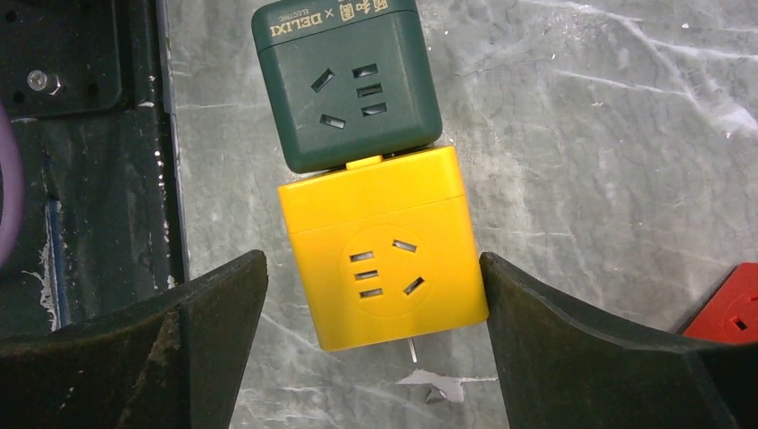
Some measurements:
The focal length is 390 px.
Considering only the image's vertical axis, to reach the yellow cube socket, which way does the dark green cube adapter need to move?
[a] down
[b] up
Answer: [a] down
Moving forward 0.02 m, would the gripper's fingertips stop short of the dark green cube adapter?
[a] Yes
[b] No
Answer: [a] Yes
